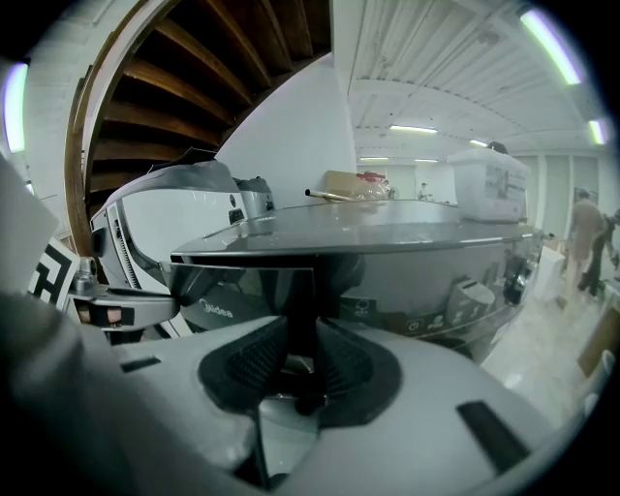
more remote of the detergent drawer at (243, 292) and the point at (410, 144):
The point at (410, 144)
the point at (384, 166) distance from lens:
14 feet
the point at (385, 130) depth estimate:
9 feet
